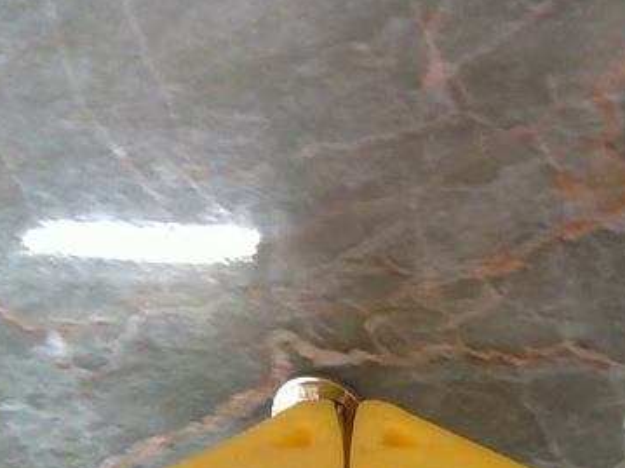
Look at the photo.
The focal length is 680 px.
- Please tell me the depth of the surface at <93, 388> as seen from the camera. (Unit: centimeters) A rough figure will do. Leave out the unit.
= 10
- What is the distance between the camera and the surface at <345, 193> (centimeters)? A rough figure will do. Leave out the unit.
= 8
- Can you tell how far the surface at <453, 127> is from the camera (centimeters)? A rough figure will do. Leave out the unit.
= 8
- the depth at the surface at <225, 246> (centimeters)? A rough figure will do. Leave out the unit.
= 9
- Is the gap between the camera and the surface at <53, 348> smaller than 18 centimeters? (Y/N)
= Y
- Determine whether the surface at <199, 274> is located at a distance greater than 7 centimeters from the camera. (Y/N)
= Y
